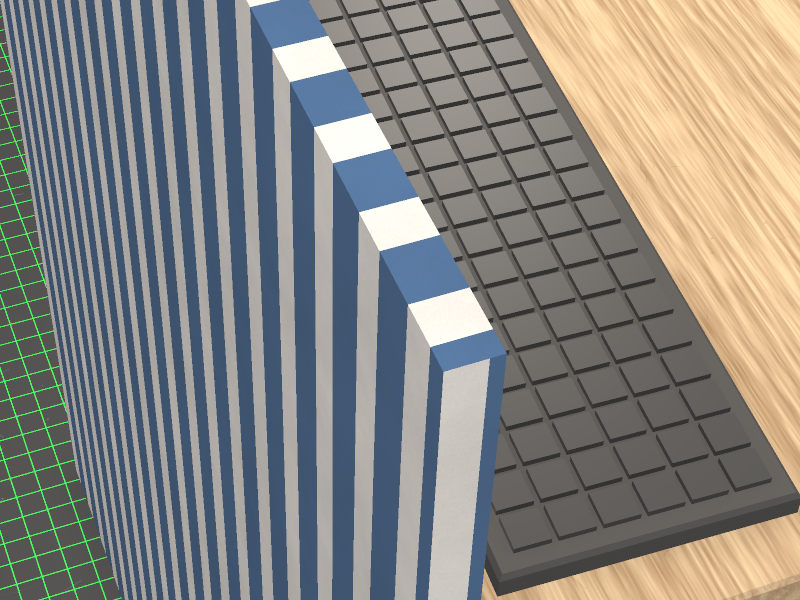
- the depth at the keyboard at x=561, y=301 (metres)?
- 0.837 meters
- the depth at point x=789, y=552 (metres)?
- 0.773 meters
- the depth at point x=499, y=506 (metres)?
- 0.764 meters
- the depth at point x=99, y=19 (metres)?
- 0.977 meters
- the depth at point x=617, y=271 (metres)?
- 0.850 meters
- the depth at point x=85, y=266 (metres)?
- 1.303 meters
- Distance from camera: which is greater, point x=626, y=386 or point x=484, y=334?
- point x=626, y=386
